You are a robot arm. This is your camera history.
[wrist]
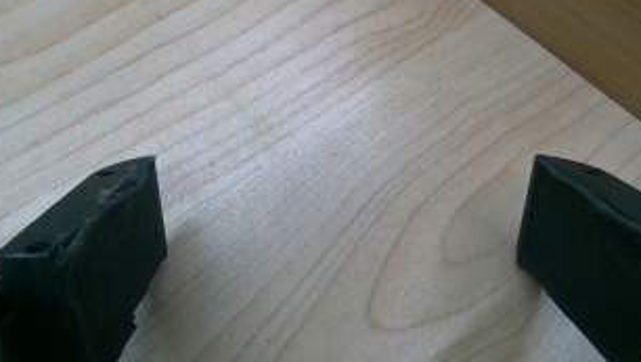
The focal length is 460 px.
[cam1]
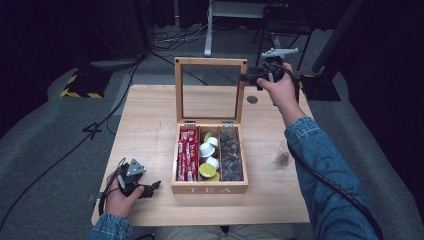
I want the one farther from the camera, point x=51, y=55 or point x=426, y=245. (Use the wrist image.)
point x=51, y=55
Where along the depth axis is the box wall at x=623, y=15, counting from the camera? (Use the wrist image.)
roughly 0.105 metres
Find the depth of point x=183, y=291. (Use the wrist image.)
roughly 0.095 metres
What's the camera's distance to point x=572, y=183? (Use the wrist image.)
roughly 0.079 metres
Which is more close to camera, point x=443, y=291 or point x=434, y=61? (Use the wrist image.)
point x=443, y=291
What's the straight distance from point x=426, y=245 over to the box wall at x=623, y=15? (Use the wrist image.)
roughly 0.069 metres
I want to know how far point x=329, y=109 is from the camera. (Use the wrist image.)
roughly 0.116 metres
